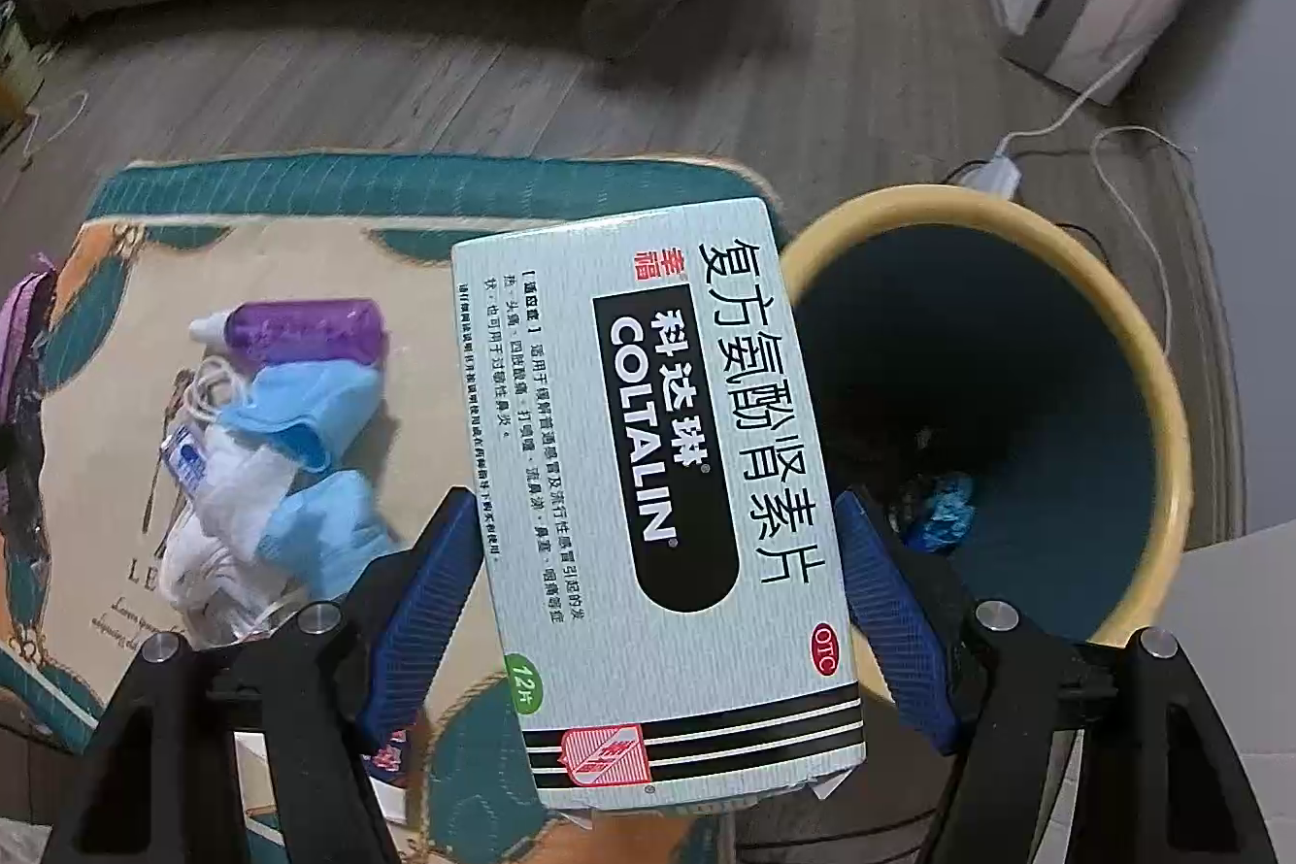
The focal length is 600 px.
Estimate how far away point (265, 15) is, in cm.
76.6
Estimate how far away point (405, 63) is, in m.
0.689
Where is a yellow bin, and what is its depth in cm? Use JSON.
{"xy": [948, 314], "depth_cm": 33.6}
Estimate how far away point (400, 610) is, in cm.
7.7
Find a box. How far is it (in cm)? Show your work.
Pixel: (652, 484)
Edge pixels: (483, 538), (826, 485)
Size in pixels = sqrt((826 - 483)**2 + (538 - 485)**2) = 347 px
Real size ~ 6.7 cm
Distance = focal length * real size / size in pixels = 600 * 6.7 / 347 = 11.6 cm
